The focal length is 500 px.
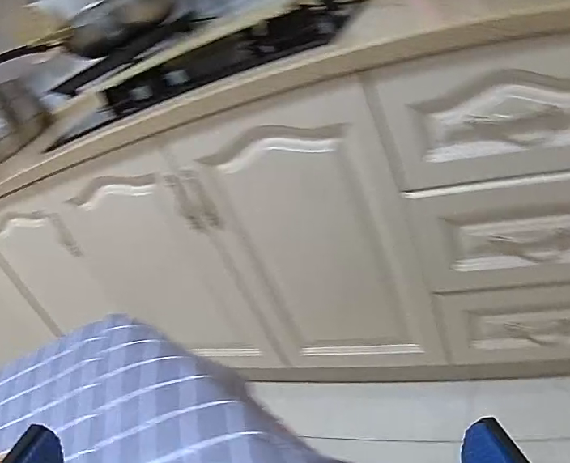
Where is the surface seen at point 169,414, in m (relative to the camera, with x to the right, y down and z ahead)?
(-0.085, 0.134, 0.343)

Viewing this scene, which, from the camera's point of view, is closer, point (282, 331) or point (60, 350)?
point (60, 350)

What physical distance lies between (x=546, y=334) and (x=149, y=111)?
901 mm

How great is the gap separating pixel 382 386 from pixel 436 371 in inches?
6.00

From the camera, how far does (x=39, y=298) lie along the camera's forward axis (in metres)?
1.443

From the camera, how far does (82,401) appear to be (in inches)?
15.52

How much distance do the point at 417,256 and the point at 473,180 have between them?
0.193 m

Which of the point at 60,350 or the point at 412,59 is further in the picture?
the point at 412,59

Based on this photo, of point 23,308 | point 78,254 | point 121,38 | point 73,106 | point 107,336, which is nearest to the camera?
point 107,336

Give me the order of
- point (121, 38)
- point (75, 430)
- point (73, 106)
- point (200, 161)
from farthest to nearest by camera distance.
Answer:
point (73, 106), point (121, 38), point (200, 161), point (75, 430)

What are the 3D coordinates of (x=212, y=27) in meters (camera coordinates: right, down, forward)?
(-0.154, -0.452, 1.034)

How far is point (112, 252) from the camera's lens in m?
1.173

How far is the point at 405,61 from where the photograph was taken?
68.6 centimetres

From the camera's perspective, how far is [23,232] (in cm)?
124.9

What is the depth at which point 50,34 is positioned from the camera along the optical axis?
1.004 m

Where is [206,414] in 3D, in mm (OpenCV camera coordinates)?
(-55, 128, 334)

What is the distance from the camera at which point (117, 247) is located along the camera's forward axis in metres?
1.158

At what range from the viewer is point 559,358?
0.929m

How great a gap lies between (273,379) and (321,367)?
0.169 m

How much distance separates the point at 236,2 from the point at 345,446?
1.175 meters

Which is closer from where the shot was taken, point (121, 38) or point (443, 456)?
point (443, 456)

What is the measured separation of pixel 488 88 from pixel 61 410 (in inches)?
26.62

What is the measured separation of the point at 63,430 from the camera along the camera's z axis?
0.375m
